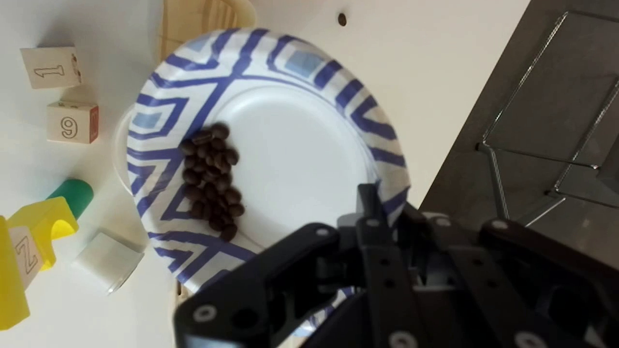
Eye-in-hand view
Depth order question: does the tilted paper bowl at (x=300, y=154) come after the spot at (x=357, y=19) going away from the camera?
no

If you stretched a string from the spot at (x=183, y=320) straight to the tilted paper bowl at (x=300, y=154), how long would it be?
They're about 12.8 cm apart.

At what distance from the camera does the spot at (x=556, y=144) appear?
I'd estimate 158.2 cm.

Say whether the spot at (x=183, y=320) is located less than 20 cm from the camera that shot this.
yes

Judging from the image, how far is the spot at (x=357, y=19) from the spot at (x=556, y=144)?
approx 159.9 cm

